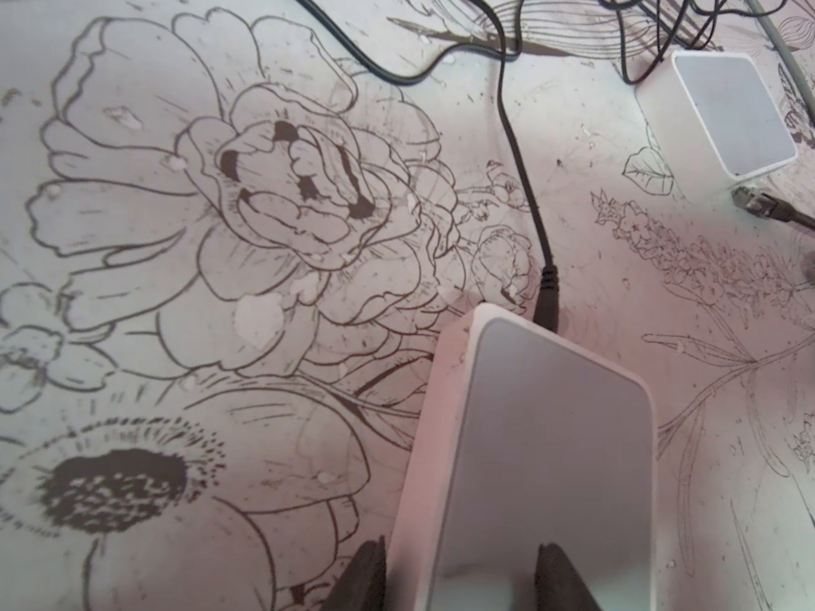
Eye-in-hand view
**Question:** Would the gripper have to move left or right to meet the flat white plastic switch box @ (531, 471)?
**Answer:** right

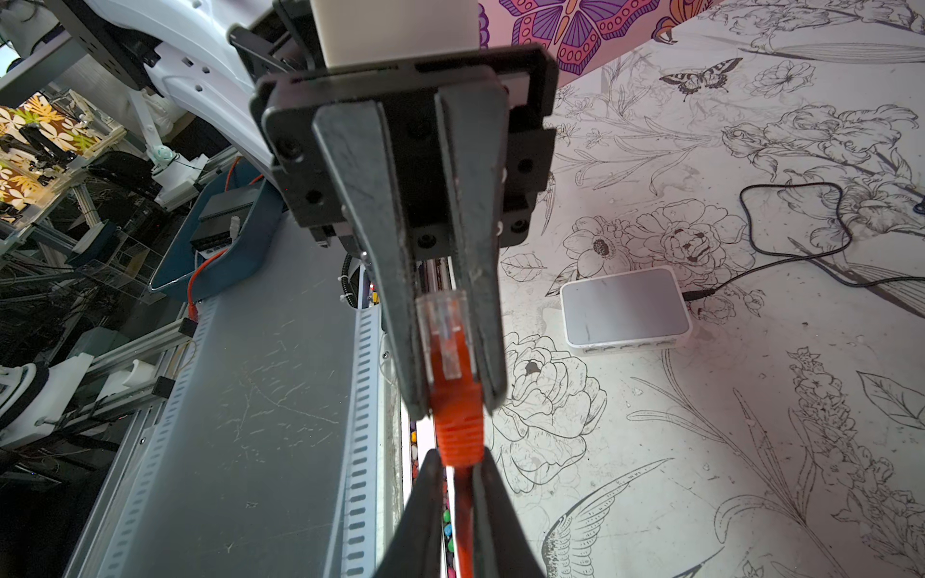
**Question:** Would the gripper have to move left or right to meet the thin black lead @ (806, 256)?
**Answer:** right

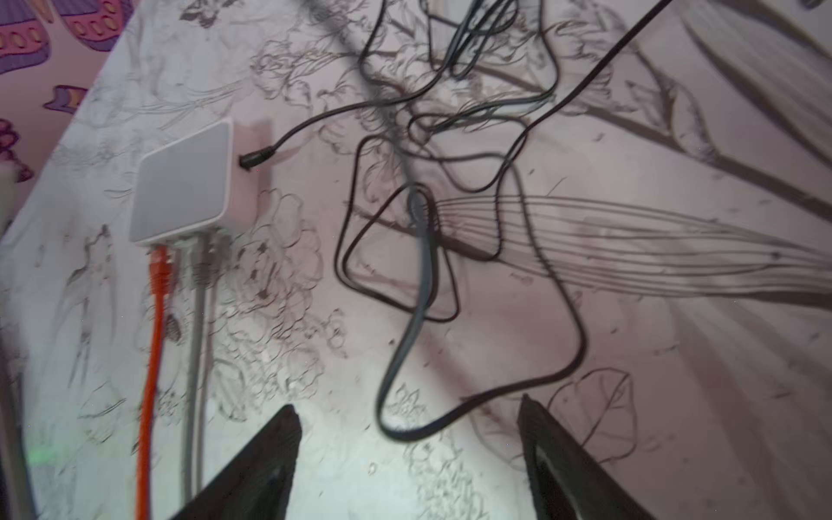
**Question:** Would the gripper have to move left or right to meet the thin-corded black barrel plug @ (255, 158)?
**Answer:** left

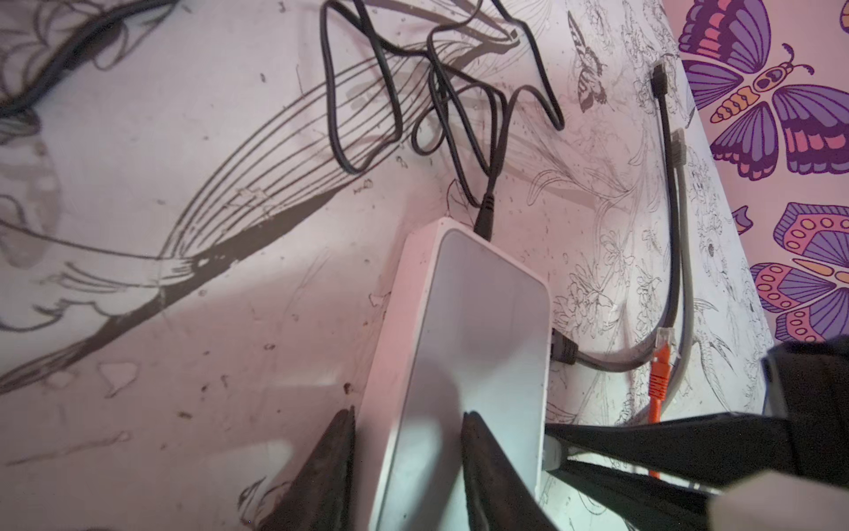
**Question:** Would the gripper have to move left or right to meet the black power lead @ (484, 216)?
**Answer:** right

